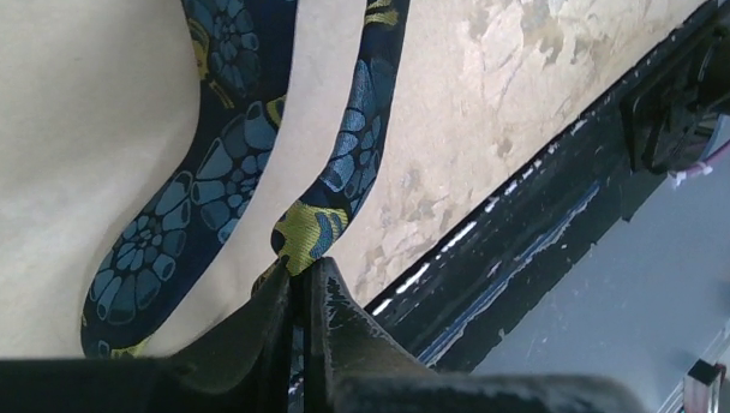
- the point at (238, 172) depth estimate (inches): 6.7
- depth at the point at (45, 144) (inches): 6.4
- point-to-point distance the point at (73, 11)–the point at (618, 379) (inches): 23.1
